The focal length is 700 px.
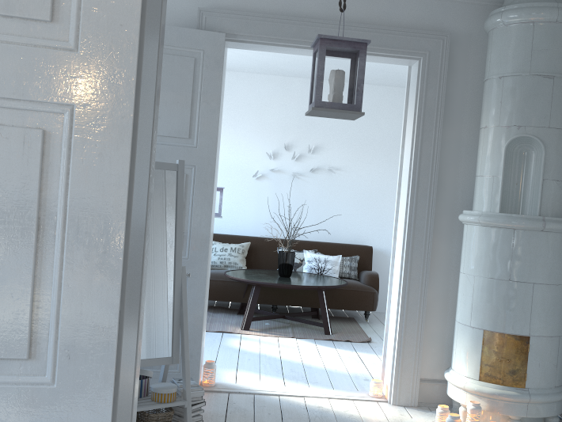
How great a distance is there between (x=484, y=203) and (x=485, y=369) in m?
1.02

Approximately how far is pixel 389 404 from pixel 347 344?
192 cm

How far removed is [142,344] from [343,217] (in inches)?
202

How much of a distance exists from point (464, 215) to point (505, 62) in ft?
3.18

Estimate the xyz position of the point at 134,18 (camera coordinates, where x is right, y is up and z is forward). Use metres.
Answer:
(-0.32, 0.41, 1.54)

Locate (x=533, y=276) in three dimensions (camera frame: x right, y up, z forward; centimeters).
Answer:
(150, -39, 409)

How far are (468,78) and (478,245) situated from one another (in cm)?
118

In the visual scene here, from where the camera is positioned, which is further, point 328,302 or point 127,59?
point 328,302

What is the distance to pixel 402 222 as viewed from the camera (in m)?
4.74

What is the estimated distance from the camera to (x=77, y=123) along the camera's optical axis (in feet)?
4.99

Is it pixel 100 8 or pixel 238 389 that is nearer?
pixel 100 8

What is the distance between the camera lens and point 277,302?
25.2 feet

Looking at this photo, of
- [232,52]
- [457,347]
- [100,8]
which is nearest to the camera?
[100,8]

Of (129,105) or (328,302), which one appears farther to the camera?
(328,302)

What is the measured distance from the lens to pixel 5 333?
151cm

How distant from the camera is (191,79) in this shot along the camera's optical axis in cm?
451

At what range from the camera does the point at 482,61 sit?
469 cm

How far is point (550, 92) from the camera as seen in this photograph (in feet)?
13.5

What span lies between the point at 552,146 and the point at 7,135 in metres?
3.44

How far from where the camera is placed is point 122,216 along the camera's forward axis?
1.54 metres

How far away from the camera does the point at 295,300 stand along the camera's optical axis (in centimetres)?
769

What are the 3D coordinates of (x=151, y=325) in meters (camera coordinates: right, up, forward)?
(-0.70, -0.63, 3.84)

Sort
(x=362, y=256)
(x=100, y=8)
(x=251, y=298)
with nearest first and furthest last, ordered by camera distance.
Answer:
(x=100, y=8)
(x=251, y=298)
(x=362, y=256)
